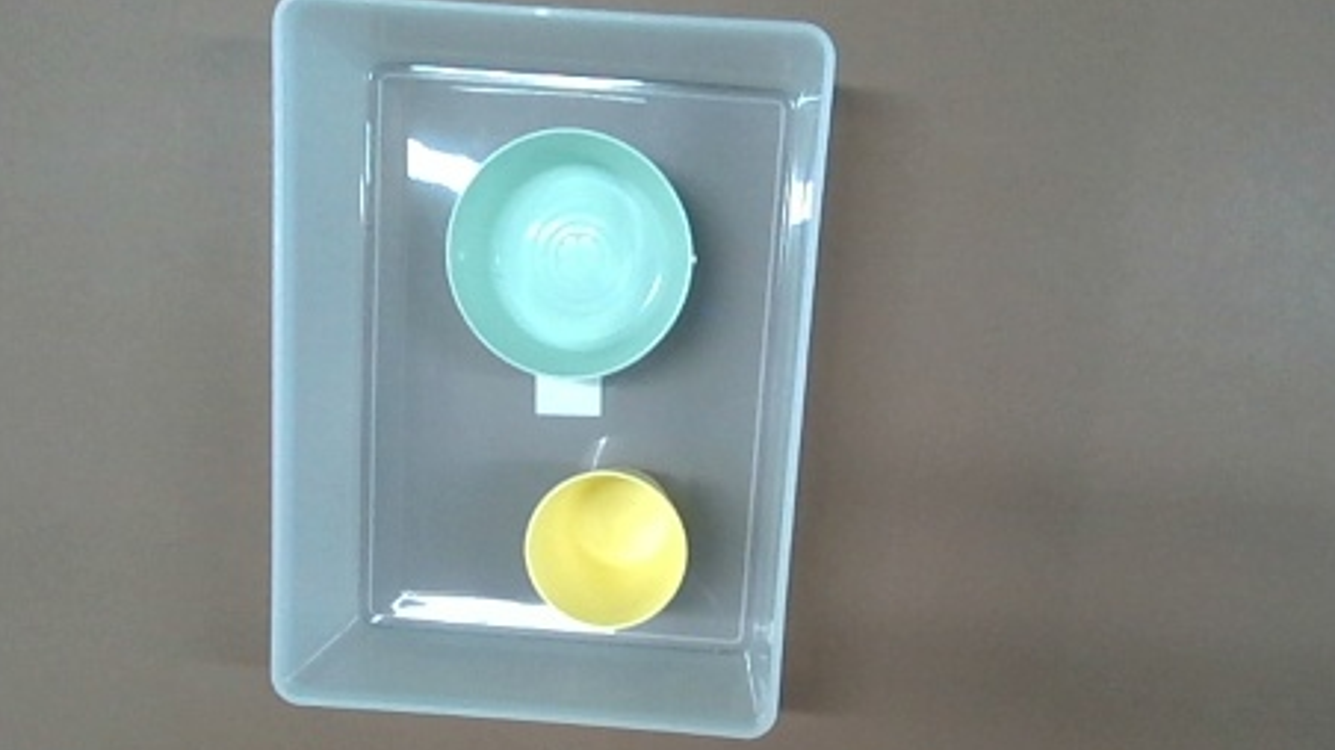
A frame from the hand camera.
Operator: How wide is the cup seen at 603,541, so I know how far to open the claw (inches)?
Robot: 3.1 in.
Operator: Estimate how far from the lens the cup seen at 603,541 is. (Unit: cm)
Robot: 57.1 cm.
